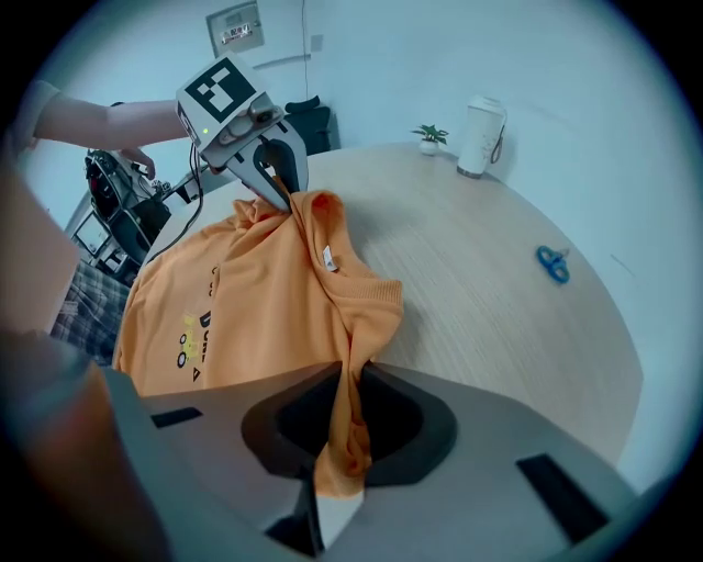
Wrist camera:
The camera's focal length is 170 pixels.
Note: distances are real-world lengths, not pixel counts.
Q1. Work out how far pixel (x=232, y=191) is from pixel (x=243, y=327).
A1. approximately 449mm

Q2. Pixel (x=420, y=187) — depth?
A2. approximately 298mm

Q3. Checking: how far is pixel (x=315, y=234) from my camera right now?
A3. approximately 170mm

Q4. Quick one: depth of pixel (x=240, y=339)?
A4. approximately 123mm

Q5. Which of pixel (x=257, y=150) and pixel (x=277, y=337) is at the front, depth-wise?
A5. pixel (x=277, y=337)

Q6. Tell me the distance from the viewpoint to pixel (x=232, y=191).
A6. approximately 372mm

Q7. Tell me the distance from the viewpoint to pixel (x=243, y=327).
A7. approximately 128mm

